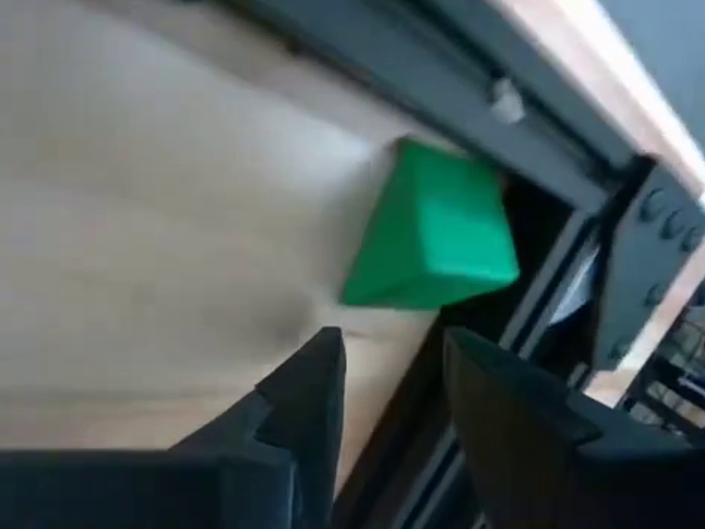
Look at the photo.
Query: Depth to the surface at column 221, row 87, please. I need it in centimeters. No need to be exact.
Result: 8 cm
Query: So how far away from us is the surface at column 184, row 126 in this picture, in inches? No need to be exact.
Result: 3 in
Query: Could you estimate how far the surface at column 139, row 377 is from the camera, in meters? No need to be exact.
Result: 0.10 m
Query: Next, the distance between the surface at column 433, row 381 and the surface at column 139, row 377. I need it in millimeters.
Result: 86 mm
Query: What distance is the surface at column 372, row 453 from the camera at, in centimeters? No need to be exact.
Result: 15 cm
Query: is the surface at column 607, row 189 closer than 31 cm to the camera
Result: yep
